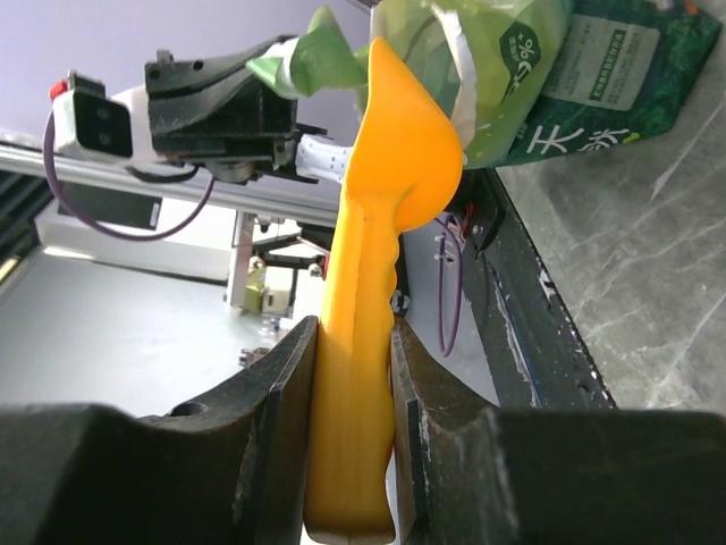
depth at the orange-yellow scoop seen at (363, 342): 12 centimetres.
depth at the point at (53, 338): 279 centimetres.
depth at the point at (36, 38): 70 centimetres.
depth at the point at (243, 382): 9 centimetres.
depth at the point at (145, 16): 68 centimetres.
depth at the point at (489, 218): 49 centimetres.
